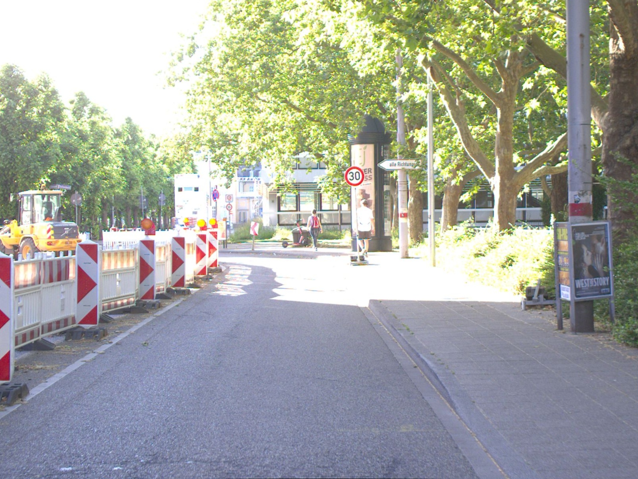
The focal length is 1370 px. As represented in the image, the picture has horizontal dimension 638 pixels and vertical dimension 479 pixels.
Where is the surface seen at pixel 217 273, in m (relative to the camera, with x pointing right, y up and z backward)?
(-2.50, -0.82, -33.58)

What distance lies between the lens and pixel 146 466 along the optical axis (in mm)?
8626

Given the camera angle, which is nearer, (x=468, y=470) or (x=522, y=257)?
(x=468, y=470)

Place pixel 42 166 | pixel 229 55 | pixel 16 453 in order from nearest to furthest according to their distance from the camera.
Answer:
pixel 16 453 < pixel 229 55 < pixel 42 166

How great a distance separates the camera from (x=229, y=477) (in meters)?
8.30

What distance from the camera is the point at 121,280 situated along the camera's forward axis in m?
20.4

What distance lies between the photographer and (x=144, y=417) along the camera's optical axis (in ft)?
35.0

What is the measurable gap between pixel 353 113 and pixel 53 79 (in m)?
30.3

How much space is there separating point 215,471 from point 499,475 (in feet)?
5.73

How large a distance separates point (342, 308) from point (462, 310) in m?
3.72

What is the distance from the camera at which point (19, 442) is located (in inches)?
376

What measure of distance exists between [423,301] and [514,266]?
9.37ft

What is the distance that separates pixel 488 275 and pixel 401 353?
13.2 meters

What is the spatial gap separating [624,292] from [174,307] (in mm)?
9895

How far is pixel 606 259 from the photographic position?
50.9ft

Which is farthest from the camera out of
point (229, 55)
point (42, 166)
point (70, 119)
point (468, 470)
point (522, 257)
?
point (70, 119)

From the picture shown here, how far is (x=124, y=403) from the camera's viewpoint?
1145 cm

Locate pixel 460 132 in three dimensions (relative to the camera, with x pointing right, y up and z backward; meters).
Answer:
(4.09, 3.07, -39.58)

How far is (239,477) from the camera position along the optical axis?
8306 millimetres

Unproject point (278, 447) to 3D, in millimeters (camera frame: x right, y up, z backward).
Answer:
(-275, -1389, -9217)

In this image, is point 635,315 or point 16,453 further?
point 635,315

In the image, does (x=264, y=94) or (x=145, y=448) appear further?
(x=264, y=94)

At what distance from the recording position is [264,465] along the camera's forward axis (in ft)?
28.1
